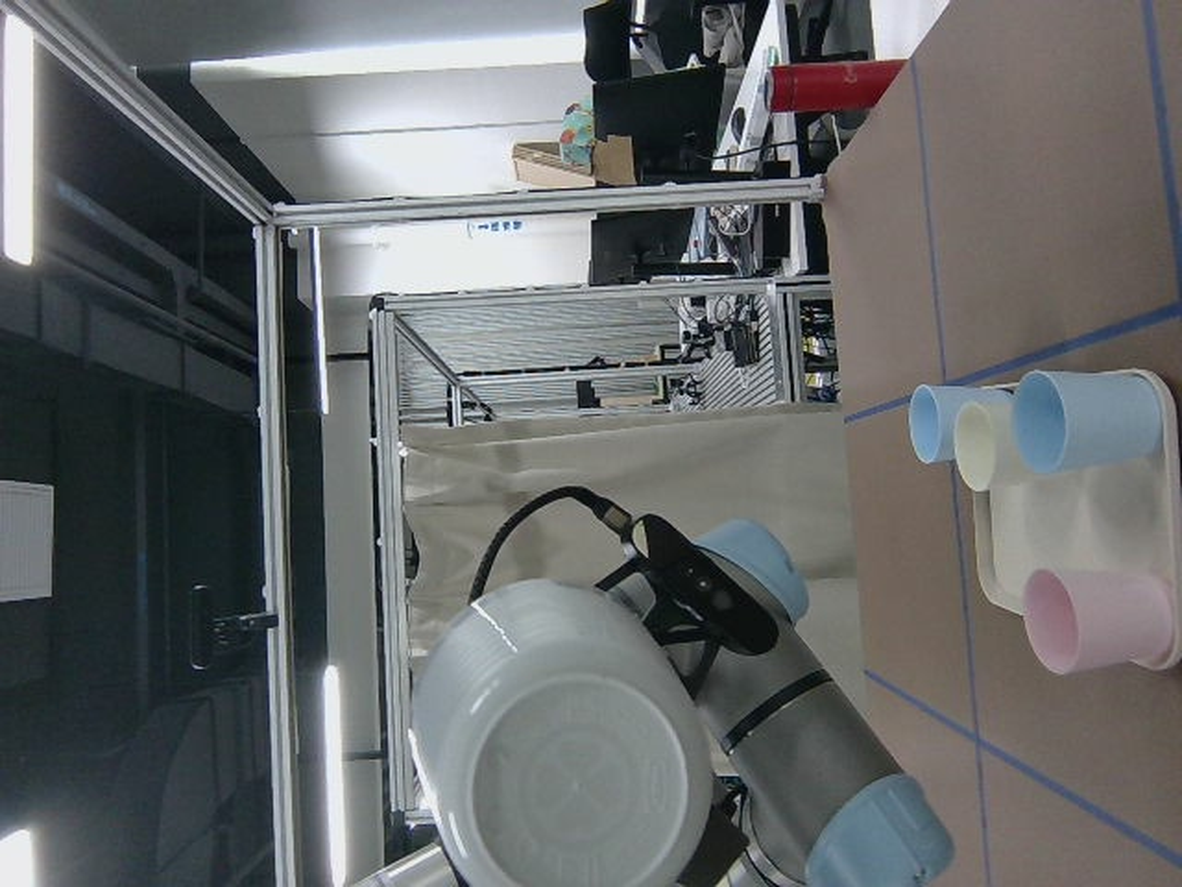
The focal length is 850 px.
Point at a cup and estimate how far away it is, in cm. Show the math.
Location: (1090, 619)
Endpoints: (1098, 571), (1098, 666)
Size in the image = 666 - 571 = 95 px
True size ~ 6.6 cm
Depth = focal length * true size / size in the image = 850 * 6.6 / 95 = 59.1 cm
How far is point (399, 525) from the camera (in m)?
1.945
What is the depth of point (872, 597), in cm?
128.7
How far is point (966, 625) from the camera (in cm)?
96.7
